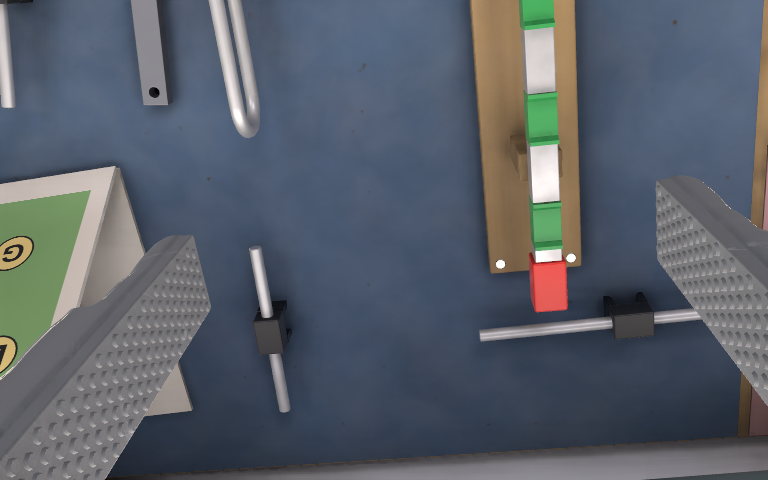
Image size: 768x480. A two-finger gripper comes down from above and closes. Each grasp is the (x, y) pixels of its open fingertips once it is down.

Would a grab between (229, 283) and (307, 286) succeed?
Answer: Yes

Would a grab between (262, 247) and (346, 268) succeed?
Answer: No

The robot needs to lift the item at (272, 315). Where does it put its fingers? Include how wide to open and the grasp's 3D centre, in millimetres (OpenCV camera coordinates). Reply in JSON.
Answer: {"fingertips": [[248, 291], [290, 288]], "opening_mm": 30, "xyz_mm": [-79, 34, 506]}

